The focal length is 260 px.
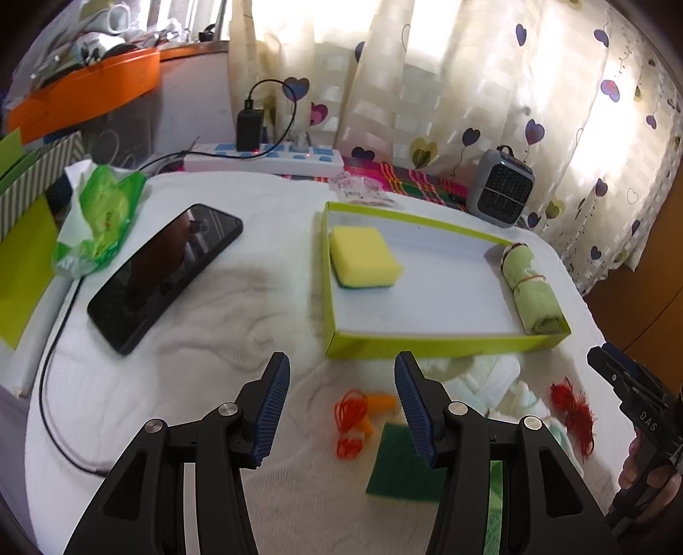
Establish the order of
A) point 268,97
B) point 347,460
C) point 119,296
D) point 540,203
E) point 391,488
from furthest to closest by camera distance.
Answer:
point 540,203 > point 268,97 > point 119,296 > point 347,460 > point 391,488

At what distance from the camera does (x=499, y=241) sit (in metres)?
0.30

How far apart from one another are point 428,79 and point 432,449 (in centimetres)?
52.4

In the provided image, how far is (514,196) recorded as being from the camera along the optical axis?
371 mm

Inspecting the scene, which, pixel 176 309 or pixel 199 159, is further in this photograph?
pixel 199 159

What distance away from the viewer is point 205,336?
170 millimetres

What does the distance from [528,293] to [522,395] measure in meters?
0.13

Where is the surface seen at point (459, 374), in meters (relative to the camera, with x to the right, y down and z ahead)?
(0.098, 0.070, 0.194)

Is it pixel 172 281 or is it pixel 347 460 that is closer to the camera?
pixel 347 460

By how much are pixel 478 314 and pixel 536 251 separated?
11.43 inches

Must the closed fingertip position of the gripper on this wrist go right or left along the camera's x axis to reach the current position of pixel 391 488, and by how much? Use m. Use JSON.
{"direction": "right", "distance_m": 0.027}

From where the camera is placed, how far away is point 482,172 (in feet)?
1.20

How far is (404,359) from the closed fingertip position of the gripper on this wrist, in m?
0.04

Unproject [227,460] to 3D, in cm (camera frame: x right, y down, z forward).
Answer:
(-3.0, 4.5, 5.5)

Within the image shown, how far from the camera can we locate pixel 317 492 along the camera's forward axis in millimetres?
122

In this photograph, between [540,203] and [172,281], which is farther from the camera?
[540,203]

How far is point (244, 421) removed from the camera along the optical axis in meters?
0.07

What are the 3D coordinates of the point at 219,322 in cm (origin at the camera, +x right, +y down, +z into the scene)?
(-9.0, 2.4, 18.0)

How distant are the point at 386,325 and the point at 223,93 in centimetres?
46.7

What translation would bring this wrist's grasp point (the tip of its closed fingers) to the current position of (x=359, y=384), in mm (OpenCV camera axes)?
(13, 31, 44)

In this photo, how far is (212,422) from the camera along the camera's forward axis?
0.224 ft

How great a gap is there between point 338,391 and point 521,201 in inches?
17.67

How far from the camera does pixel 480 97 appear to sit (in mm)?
338

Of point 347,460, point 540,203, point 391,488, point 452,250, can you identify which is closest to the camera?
point 391,488

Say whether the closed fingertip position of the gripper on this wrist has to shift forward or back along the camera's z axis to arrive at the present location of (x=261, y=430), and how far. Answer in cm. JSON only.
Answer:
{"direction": "back", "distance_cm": 6.0}

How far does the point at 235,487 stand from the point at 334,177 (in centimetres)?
35.5

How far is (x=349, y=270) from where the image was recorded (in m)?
0.20
